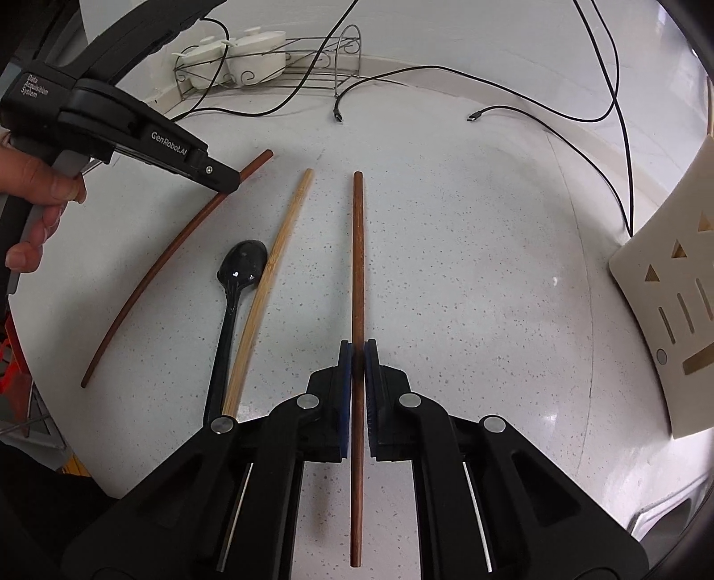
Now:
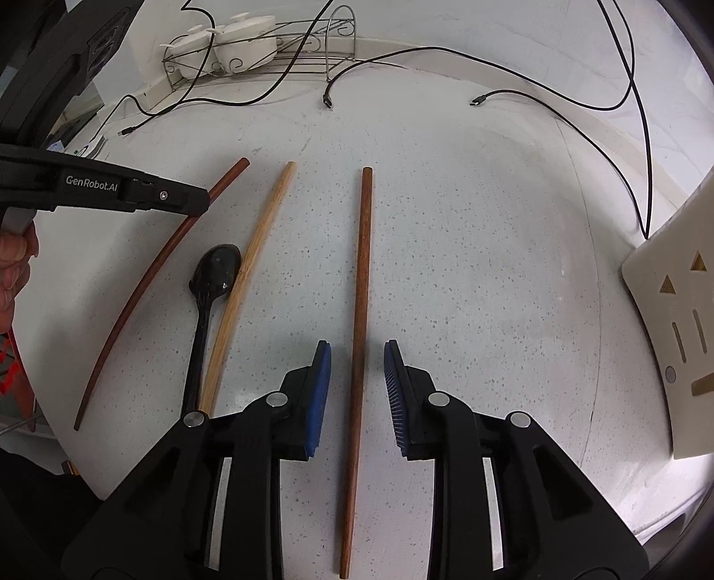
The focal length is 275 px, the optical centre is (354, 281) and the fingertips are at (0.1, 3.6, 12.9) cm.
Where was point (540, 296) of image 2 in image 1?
[535, 286]
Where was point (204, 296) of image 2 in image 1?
[233, 285]
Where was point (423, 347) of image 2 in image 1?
[436, 329]
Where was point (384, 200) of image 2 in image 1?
[395, 204]
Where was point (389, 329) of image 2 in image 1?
[406, 314]
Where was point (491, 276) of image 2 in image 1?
[492, 269]
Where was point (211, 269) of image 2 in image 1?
[238, 262]
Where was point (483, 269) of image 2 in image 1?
[484, 262]
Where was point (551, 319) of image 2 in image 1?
[546, 305]
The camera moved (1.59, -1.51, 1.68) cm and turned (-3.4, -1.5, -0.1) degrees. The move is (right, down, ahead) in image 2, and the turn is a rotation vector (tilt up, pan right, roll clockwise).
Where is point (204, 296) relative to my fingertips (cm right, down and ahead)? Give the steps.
In image 1: (233, 285)
Lens distortion: too large to triangulate
Depth by eye ≈ 13.7 cm
Right of the camera ≈ -8.4 cm
Down from the camera ≈ 0.8 cm
Offset = (right, down, depth) − fingertips = (-8.4, 0.8, 13.7) − (0.1, 3.6, 12.9) = (-8.5, -2.8, 0.8) cm
Between the fingers? no
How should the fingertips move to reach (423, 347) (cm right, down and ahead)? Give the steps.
In image 1: (436, 329)
Lens distortion: small
Corrected for the turn = (436, 329) rotated by (3.4, 1.5, 0.1) degrees = (443, 313)
Parallax in y = 313 − 347 = -34 px
Pixels from centre = 313 − 281 = 32 px
Depth = (focal length × move down − pixels from centre × move ahead) / parallax = (275 × (-1.51) − 32 × 1.68) / (-34) = (-415.25 − 53.76) / (-34) = -469.01 / (-34) = 13.8 cm
Right of the camera ≈ 3.6 cm
Down from the camera ≈ 3.5 cm
Offset = (right, down, depth) − fingertips = (3.6, 3.5, 13.8) − (0.1, 3.6, 12.9) = (3.5, -0.1, 0.9) cm
Between the fingers? maybe
